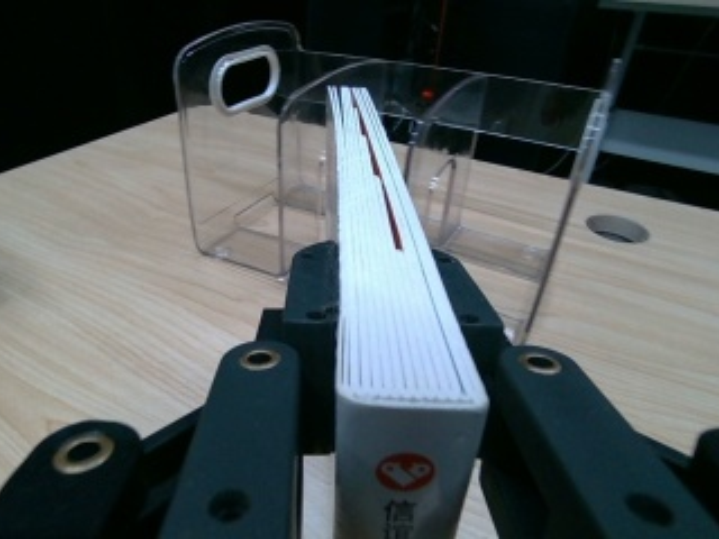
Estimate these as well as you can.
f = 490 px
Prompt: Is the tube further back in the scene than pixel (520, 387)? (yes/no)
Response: No tube in this image.

Prompt: How far away does pixel (50, 306) sit from the point where this was shot?
Response: 306 millimetres.

Prompt: Please report the distance between the lens and the book.
Response: 98 millimetres.

